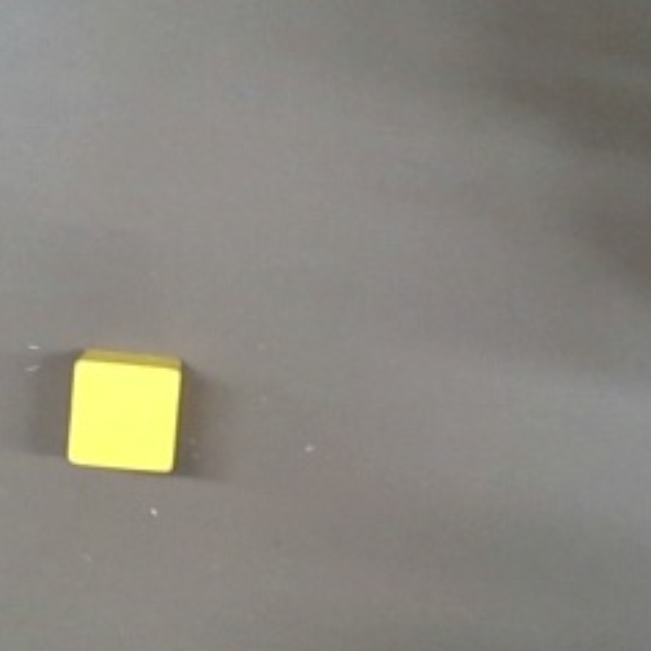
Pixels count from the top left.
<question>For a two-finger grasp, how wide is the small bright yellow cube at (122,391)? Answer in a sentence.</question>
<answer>From the image, the width of the small bright yellow cube at (122,391) is estimated at 49mm.</answer>
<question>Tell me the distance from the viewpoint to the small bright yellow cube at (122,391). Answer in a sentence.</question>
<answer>The estimated depth of the small bright yellow cube at (122,391) from the camera is 498mm.</answer>
